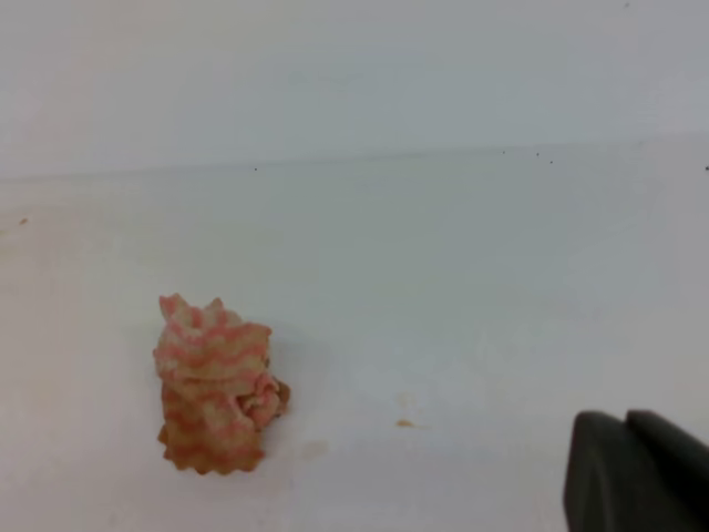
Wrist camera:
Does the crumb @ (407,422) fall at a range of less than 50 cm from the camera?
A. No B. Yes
B.
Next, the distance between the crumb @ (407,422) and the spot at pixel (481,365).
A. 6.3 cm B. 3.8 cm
A.
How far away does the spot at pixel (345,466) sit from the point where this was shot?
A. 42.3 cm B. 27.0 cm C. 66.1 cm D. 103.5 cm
B.
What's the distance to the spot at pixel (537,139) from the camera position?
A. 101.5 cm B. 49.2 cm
B.
